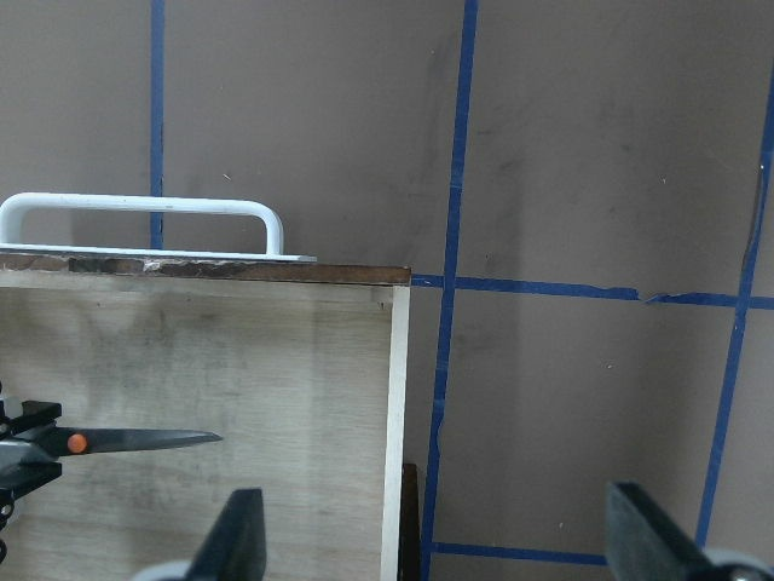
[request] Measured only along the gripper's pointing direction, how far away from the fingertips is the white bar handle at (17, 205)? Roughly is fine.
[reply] 17 centimeters
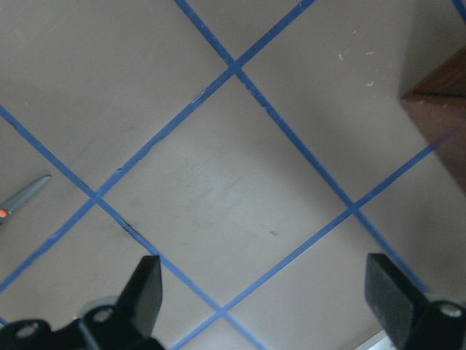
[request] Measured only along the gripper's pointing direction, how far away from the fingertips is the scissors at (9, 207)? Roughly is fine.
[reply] 27 centimeters
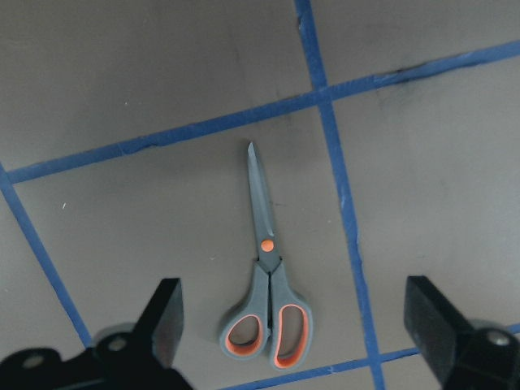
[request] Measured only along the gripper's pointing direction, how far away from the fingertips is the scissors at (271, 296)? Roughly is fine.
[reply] 13 centimeters
